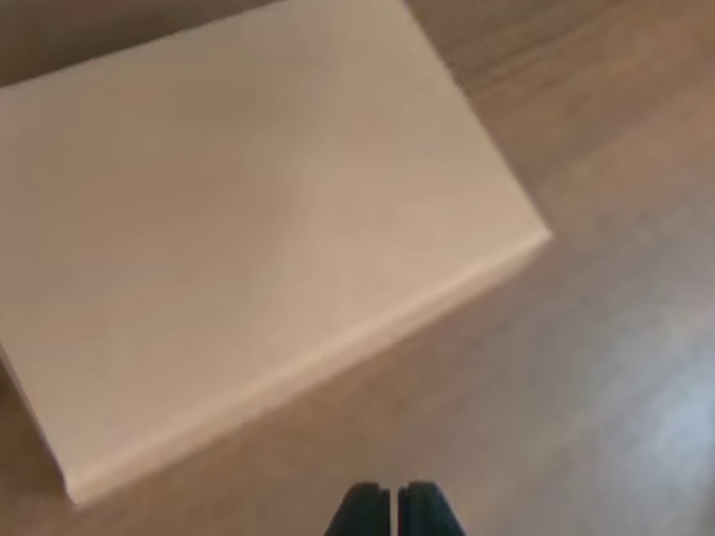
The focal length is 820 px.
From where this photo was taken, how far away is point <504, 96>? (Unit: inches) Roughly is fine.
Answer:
18
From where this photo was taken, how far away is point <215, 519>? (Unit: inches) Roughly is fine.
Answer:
14
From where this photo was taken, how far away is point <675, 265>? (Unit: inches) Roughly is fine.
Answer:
18
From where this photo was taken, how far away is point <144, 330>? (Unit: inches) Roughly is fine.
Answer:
11
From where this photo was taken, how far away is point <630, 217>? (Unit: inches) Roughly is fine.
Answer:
18
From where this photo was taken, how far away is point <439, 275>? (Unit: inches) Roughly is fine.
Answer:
12
